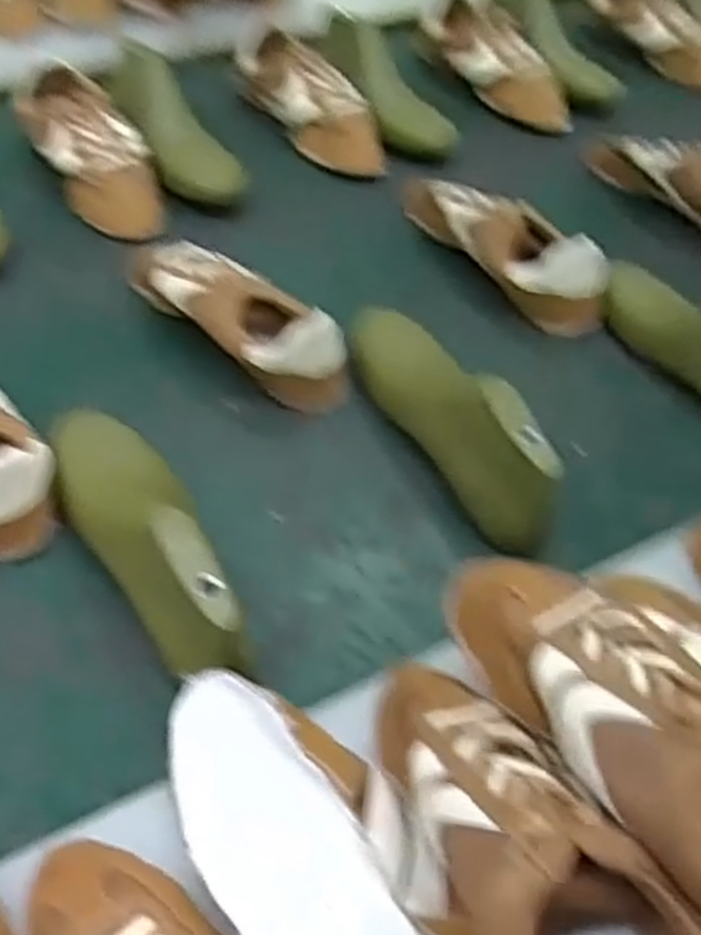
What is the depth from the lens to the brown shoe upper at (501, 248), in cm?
94.1
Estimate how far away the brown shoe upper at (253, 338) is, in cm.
83.1
